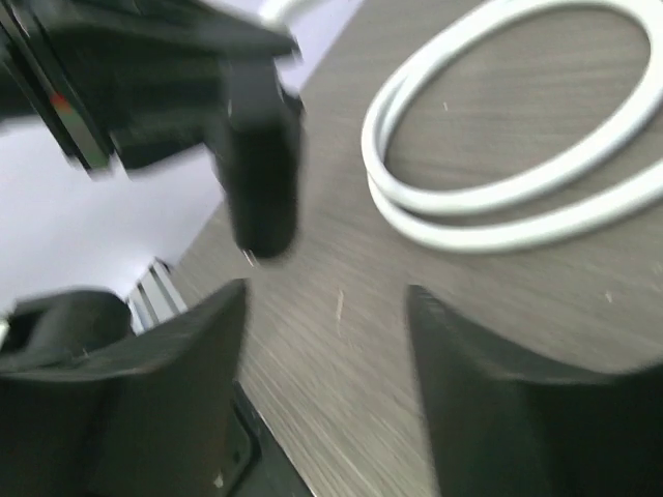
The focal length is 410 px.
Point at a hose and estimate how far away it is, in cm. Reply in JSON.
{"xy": [395, 197], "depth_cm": 29.2}
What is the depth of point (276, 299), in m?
0.36
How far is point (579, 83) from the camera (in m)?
0.26
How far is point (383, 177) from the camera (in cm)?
30.6
